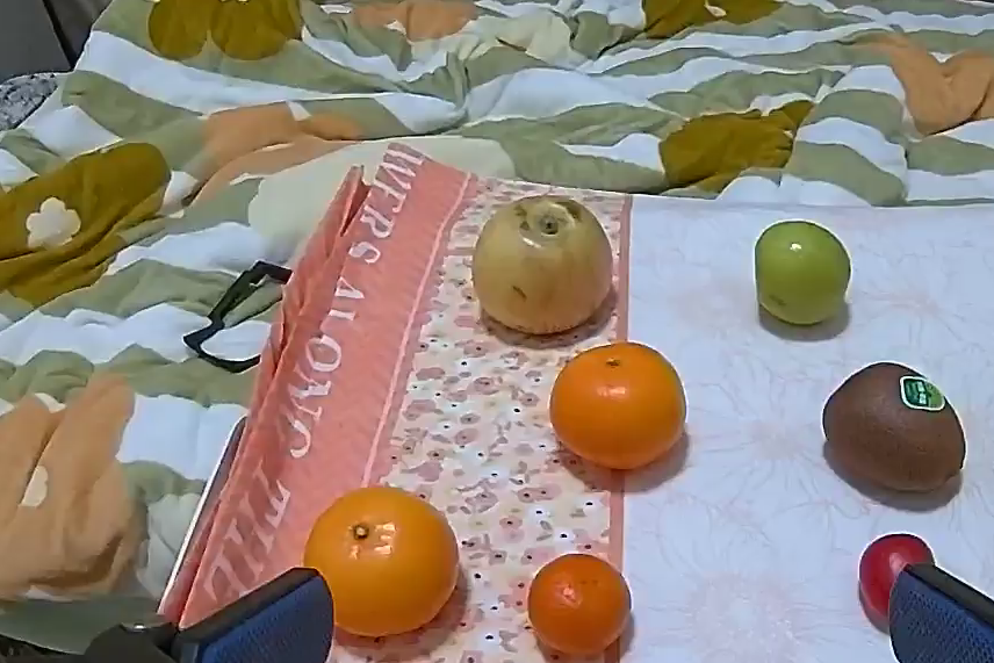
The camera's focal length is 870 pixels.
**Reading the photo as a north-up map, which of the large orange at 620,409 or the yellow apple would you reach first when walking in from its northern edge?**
The yellow apple.

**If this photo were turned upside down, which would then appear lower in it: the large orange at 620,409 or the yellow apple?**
The yellow apple.

